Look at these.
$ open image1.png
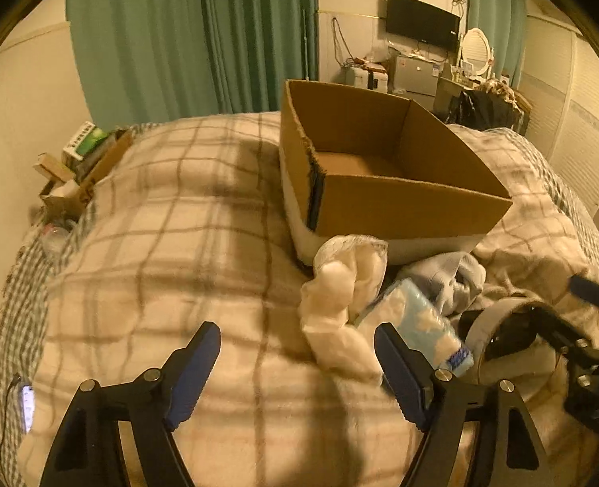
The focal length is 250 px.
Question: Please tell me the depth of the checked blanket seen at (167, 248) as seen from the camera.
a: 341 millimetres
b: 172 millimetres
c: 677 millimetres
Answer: b

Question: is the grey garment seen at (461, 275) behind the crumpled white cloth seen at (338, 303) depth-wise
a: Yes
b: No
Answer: a

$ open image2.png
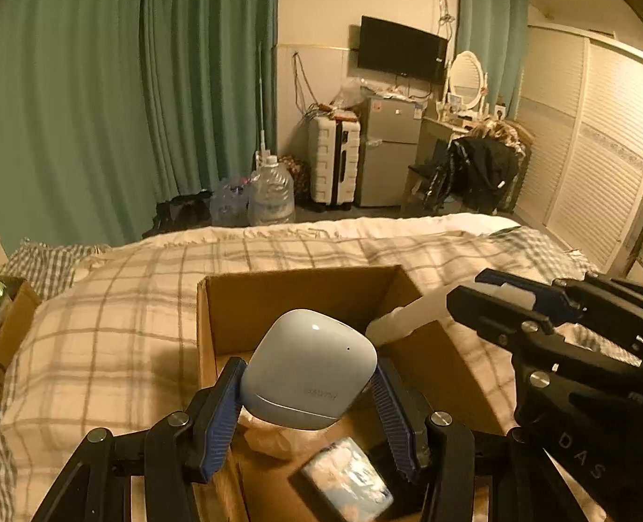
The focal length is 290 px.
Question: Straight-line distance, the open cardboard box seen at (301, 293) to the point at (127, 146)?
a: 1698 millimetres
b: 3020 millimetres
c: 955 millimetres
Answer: a

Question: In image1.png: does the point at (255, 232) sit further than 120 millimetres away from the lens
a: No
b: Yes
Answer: b

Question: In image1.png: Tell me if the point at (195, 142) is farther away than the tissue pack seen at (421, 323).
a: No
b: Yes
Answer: b

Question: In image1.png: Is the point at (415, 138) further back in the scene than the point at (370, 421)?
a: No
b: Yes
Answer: b

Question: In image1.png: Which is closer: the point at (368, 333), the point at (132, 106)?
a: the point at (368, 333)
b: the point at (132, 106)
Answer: a

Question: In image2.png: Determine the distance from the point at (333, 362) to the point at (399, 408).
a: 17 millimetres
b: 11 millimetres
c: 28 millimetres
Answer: c

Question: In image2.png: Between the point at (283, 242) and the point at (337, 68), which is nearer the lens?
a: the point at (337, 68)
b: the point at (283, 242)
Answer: b

